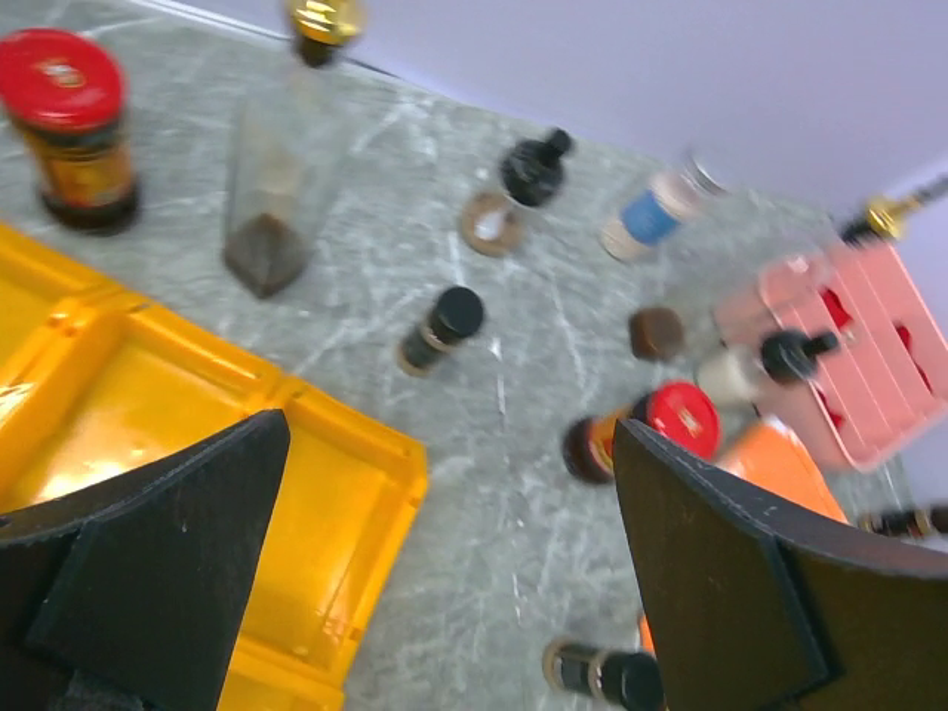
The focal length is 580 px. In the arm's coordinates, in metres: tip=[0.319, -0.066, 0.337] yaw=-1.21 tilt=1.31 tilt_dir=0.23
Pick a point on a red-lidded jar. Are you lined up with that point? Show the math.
Red-lidded jar: pixel (64, 92)
Spot straight below the gripper: (276, 539)
Error right in the picture ≈ -0.166 m
Error up in the picture ≈ 0.222 m
Picture right, in the arm's axes = (cos(yaw), sin(yaw)) = (cos(-1.21), sin(-1.21)) = (0.353, -0.936)
Picture up, in the arm's axes = (-sin(yaw), cos(yaw)) = (0.936, 0.353)
Move = error right × picture right + error up × picture up = -0.166 × (0.353, -0.936) + 0.222 × (0.936, 0.353) = (0.149, 0.234) m
Target = tip + move = (0.319, -0.066) + (0.149, 0.234) = (0.468, 0.168) m
Length of the move = √(0.149² + 0.234²) = 0.277 m
Lined up (within 0.02 m)? 0.277 ≥ 0.02, so no
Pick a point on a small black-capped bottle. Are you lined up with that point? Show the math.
Small black-capped bottle: pixel (455, 317)
Spot straight below the gripper: (276, 539)
Error right in the picture ≈ 0.091 m
Error up in the picture ≈ 0.151 m
Picture right, in the arm's axes = (cos(yaw), sin(yaw)) = (cos(-1.21), sin(-1.21)) = (0.353, -0.936)
Picture up, in the arm's axes = (-sin(yaw), cos(yaw)) = (0.936, 0.353)
Move = error right × picture right + error up × picture up = 0.091 × (0.353, -0.936) + 0.151 × (0.936, 0.353) = (0.173, -0.032) m
Target = tip + move = (0.319, -0.066) + (0.173, -0.032) = (0.492, -0.098) m
Length of the move = √(0.173² + (-0.032)²) = 0.176 m
Lined up (within 0.02 m)? 0.176 ≥ 0.02, so no
